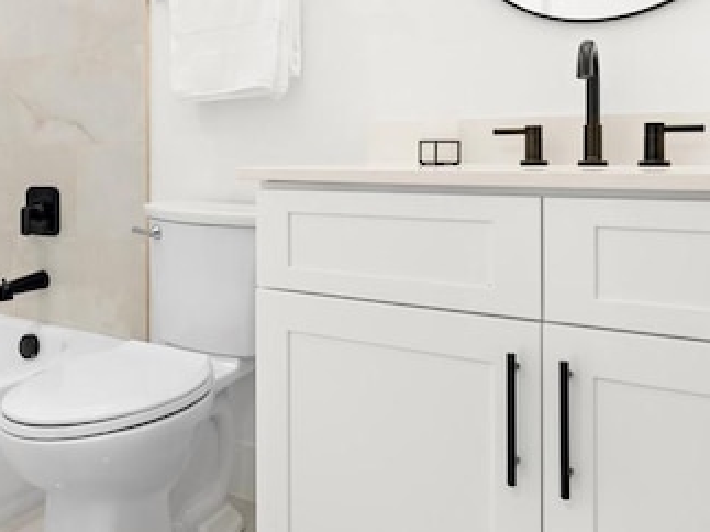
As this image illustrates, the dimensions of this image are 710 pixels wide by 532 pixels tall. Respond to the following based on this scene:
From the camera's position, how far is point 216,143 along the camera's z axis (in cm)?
185

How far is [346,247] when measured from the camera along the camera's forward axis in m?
1.15

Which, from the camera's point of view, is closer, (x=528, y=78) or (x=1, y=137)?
(x=528, y=78)

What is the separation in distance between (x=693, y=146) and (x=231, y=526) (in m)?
1.33

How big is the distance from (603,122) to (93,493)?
1.25 metres

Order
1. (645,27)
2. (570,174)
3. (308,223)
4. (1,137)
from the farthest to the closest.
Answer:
1. (1,137)
2. (645,27)
3. (308,223)
4. (570,174)

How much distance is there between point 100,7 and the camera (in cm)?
193

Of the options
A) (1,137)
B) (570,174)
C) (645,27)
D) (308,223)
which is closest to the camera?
(570,174)

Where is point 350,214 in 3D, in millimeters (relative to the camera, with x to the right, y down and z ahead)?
(-12, -87, 1136)

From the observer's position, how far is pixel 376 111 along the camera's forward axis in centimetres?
165

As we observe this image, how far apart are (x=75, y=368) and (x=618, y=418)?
3.45ft

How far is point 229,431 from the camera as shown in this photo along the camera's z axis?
1.75 meters

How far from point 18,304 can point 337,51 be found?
4.61ft

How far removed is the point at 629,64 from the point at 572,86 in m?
0.11

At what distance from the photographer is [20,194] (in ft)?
7.03

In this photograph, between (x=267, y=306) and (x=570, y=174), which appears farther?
(x=267, y=306)

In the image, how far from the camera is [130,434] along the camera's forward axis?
4.16ft

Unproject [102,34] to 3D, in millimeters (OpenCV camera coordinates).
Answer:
(-773, -710, 1939)

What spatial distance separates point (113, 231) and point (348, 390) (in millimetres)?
1152

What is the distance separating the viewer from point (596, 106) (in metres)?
1.28

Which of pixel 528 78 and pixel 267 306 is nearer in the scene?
pixel 267 306

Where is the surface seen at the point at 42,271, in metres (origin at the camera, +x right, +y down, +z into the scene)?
(-1.02, 0.02, 2.12)

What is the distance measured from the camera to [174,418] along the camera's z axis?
4.42 ft
